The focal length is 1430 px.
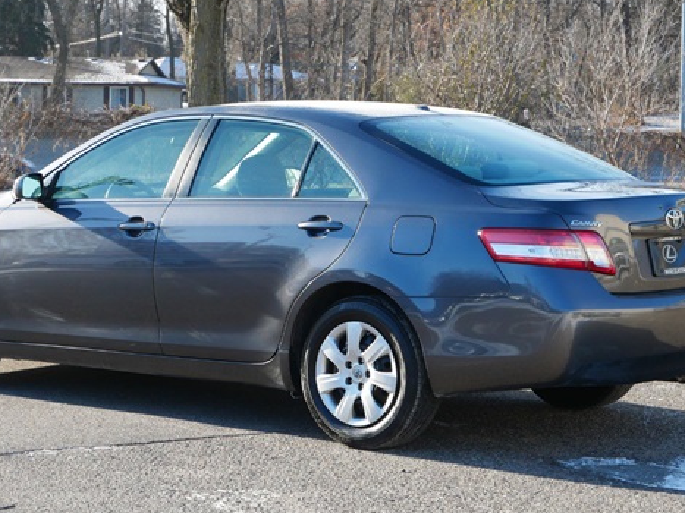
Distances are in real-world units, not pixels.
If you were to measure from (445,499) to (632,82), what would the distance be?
65.1 ft

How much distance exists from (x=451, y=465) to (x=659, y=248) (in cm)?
129

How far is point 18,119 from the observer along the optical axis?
2692 centimetres

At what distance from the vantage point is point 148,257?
22.7 ft

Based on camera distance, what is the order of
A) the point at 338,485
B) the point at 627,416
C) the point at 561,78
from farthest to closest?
the point at 561,78 > the point at 627,416 > the point at 338,485

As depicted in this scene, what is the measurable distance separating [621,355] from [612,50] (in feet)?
63.9

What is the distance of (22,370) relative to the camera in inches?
331

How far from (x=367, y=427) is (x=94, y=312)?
1.68m

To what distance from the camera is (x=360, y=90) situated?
173ft

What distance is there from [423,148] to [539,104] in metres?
20.1

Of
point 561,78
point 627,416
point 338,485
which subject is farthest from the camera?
point 561,78

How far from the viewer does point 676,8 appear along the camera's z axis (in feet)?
213

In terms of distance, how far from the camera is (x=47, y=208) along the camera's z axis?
746cm

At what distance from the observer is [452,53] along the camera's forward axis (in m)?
24.3

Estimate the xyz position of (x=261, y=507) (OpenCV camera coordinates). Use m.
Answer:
(-0.30, 0.94, 5.37)

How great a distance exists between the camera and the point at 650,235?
20.1 feet

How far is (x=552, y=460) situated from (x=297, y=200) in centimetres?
164

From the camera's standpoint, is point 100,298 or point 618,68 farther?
point 618,68

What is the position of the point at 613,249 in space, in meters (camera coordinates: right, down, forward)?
(1.13, -0.03, 5.98)

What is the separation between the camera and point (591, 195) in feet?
20.3

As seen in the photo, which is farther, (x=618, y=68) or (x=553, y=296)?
(x=618, y=68)

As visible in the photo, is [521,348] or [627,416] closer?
[521,348]

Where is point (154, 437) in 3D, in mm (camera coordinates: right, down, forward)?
(-863, 833, 6578)
